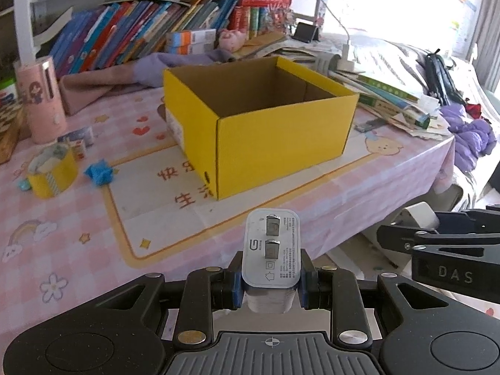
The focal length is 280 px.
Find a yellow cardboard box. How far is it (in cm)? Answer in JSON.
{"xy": [253, 122], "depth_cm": 30.3}
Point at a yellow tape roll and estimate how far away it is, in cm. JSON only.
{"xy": [50, 183], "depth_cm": 29.9}
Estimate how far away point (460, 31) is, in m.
2.151
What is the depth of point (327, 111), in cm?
36.9
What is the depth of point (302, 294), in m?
0.097
